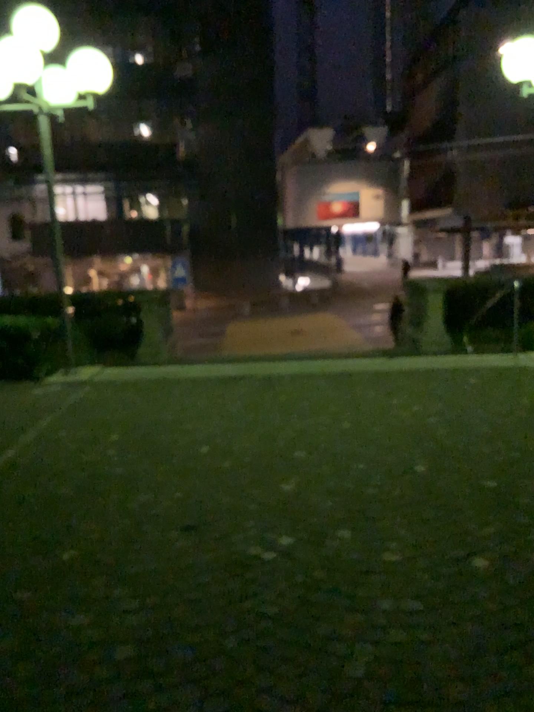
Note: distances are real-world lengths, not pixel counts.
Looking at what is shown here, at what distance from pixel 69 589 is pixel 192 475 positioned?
142cm

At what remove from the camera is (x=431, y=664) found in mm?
2203

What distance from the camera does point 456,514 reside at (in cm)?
339

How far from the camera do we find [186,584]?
2783 mm

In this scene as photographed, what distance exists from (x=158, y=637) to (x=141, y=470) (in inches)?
74.9

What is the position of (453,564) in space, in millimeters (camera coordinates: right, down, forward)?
(894, 1031, 2877)

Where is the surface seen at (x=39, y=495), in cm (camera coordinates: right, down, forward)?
(-145, 94, 387)

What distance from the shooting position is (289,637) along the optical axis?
2.38 meters

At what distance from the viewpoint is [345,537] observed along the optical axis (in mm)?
3180

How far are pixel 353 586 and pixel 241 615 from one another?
53 cm

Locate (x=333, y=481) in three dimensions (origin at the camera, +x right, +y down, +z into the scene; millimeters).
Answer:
(444, 869, 3945)

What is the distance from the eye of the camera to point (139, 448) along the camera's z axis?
472 cm

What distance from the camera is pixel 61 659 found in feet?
7.61

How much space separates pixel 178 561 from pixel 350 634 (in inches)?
38.4

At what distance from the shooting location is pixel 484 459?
4.20 meters

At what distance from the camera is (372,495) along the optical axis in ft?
12.1
